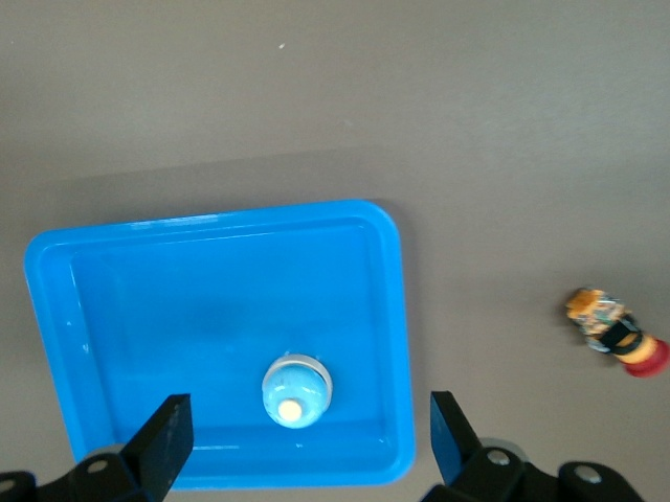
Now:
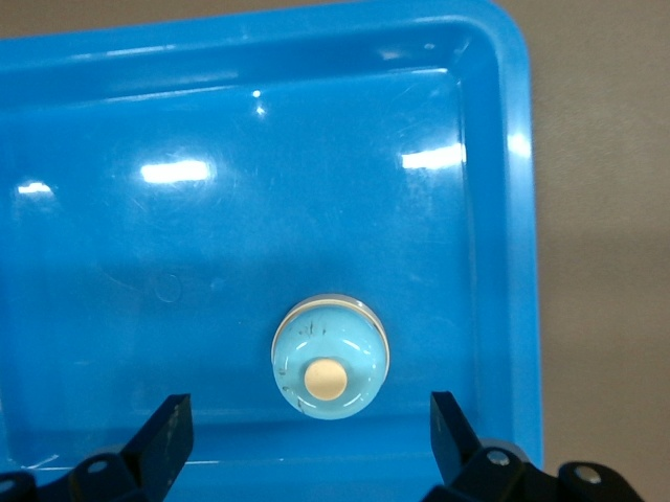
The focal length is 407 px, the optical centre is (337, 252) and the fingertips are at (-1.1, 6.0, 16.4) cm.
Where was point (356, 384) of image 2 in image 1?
[308, 411]
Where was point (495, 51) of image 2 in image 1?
[377, 229]
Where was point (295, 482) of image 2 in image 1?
[281, 459]
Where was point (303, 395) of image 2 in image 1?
[278, 417]
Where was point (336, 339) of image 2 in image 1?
[296, 387]
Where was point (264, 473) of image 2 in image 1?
[263, 454]
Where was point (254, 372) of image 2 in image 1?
[254, 397]
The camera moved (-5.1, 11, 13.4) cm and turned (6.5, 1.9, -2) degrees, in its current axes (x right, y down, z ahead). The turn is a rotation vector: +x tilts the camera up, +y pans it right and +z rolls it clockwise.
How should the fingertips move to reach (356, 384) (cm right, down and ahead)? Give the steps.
Match in image 1: (308, 411)
Lens distortion: small
With the camera's turn undone = (308, 411) rotated by (-6.5, -1.9, 2) degrees = (286, 466)
Parallax in y = 466 - 384 = 82 px
Pixels from centre = 466 - 252 = 214 px
Depth = (focal length * move down - pixels from centre * move ahead) / parallax = (407 * 11 - 214 * 13.4) / 82 = (4477 - 2867.6) / 82 = 1609.4 / 82 = 19.6 cm
Right of the camera = (x - centre x) * depth / focal length = (356 - 337) * 19.6 / 407 = 0.9 cm
Down from the camera = (y - centre y) * depth / focal length = (384 - 252) * 19.6 / 407 = 6.4 cm
From the fingertips = (right, down, depth) - fingertips = (0.9, 6.4, 19.6) - (-1.1, 6.0, 16.4) = (2.0, 0.4, 3.2) cm
Is that point where the fingertips would close? no
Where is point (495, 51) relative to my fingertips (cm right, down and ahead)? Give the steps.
Match in image 1: (377, 229)
Lens distortion: small
With the camera's turn undone = (377, 229) rotated by (-6.5, -1.9, 2) degrees = (363, 276)
Parallax in y = 276 - 51 = 225 px
Pixels from centre = 276 - 252 = 24 px
Depth = (focal length * move down - pixels from centre * move ahead) / parallax = (407 * 11 - 24 * 13.4) / 225 = (4477 - 321.6) / 225 = 4155.4 / 225 = 18.5 cm
Right of the camera ≈ 7.3 cm
Down from the camera ≈ -9.3 cm
From the fingertips = (right, down, depth) - fingertips = (7.3, -9.3, 18.5) - (-1.1, 6.0, 16.4) = (8.4, -15.3, 2.1) cm
Is that point where the fingertips would close? no
